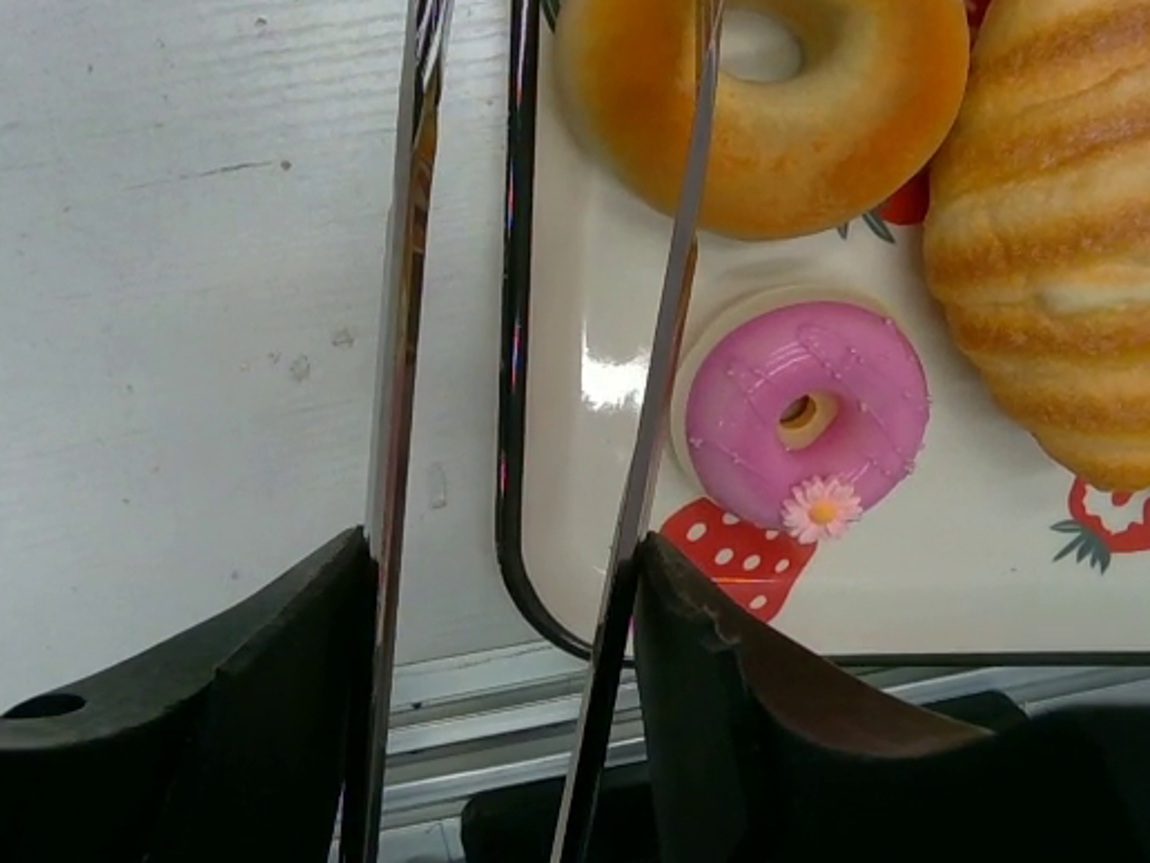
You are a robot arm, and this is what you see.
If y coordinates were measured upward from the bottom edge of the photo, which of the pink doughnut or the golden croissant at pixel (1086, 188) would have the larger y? the golden croissant
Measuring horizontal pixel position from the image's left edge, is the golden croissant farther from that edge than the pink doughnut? yes
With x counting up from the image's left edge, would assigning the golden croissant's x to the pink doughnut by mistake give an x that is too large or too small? too large
